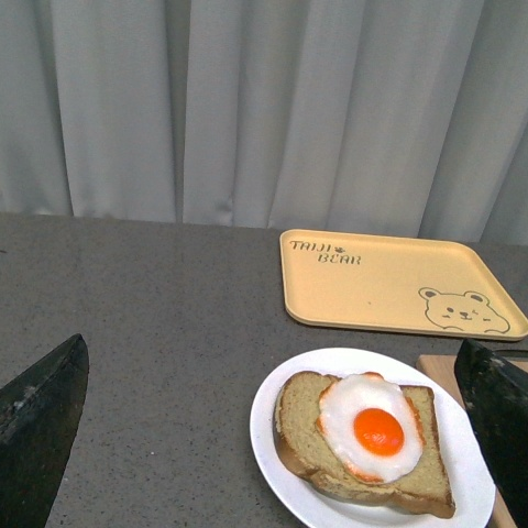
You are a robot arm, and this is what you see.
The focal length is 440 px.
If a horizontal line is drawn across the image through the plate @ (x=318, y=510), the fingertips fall above it.
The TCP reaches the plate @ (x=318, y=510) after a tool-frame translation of 2 inches to the right, 10 inches down and 4 inches forward.
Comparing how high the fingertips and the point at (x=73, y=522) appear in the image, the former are higher.
